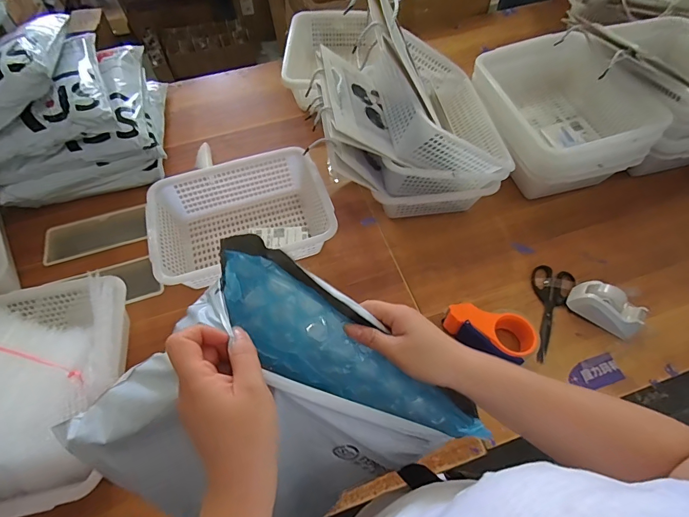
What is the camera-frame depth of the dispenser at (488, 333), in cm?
70.2
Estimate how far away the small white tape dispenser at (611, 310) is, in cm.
70.9
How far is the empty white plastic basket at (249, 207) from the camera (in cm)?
81.8
